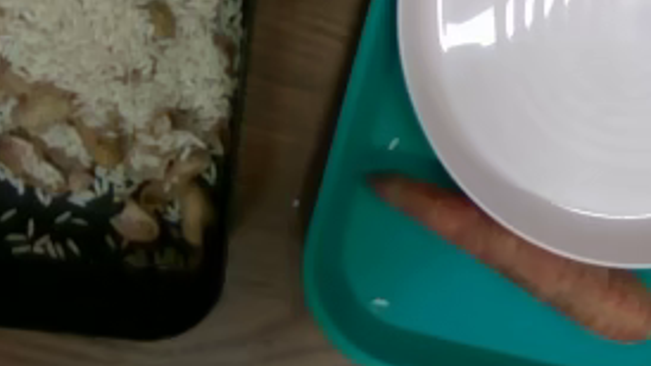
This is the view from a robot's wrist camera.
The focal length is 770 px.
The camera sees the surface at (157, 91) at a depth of 27.7 cm.
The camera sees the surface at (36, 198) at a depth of 30.1 cm.
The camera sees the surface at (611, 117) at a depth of 27.9 cm.
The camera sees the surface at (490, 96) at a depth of 28.0 cm.
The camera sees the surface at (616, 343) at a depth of 30.3 cm.
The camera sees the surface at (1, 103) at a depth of 28.9 cm.
